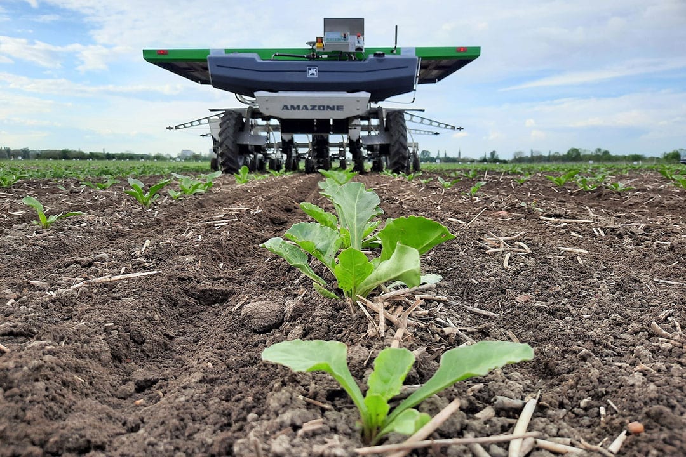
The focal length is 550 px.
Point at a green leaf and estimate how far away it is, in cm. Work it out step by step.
Pixel: (465, 367)
Opposite edges: (386, 421), (528, 345)
Apparent size = √((528 − 386)² + (421 − 345)²) = 161 px
Actual size ≈ 9.0 cm
Distance from the camera = focal length × actual size / apparent size = 550 × 9.0 / 161 = 30.7 cm
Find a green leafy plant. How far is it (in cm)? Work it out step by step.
Pixel: (394, 377)
Opposite edges: (262, 358), (531, 356)
Apparent size = √((531 − 262)² + (358 − 356)²) = 269 px
Actual size ≈ 15.0 cm
Distance from the camera = focal length × actual size / apparent size = 550 × 15.0 / 269 = 30.7 cm
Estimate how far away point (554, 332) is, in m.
0.43
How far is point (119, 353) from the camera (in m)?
0.41
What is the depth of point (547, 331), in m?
0.43
